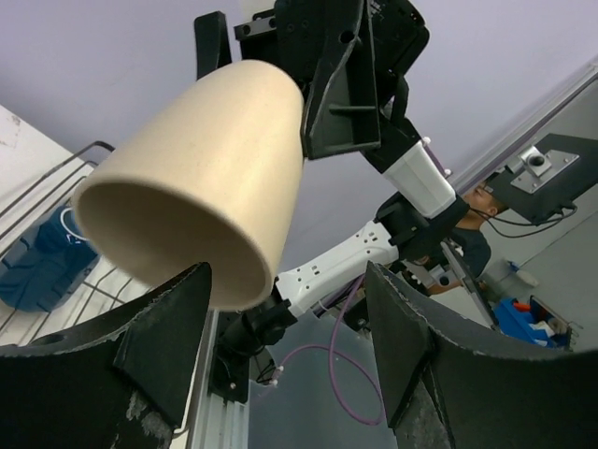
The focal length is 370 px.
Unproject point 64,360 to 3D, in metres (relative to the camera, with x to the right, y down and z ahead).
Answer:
(-0.039, 0.022, 0.058)

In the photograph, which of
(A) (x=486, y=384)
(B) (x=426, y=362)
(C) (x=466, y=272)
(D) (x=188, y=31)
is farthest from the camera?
(C) (x=466, y=272)

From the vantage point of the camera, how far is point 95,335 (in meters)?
0.08

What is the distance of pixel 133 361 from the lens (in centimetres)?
8.1

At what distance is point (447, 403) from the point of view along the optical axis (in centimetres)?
6.8

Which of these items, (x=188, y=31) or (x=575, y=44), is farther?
(x=575, y=44)

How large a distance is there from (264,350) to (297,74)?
1.873 ft

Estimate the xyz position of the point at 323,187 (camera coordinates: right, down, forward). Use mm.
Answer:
(43, -90, 828)

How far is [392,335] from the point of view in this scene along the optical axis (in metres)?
0.10

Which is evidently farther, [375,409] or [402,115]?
[375,409]

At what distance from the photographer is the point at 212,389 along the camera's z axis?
54.5 cm

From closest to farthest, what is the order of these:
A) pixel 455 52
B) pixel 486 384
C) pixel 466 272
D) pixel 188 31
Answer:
pixel 486 384 < pixel 188 31 < pixel 455 52 < pixel 466 272

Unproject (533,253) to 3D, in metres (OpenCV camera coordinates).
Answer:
(1.941, 0.225, 3.070)

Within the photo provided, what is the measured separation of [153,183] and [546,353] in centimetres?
10.9

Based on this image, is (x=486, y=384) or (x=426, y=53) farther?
(x=426, y=53)

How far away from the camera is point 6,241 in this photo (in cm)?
46.8

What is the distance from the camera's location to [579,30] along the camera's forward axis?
70.9cm

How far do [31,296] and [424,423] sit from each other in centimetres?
45.8

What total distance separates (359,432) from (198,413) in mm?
394

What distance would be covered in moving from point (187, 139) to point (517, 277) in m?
3.48

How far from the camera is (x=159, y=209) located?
0.572 feet

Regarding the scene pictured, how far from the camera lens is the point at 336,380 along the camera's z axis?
2.700 ft

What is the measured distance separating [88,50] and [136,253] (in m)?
0.67
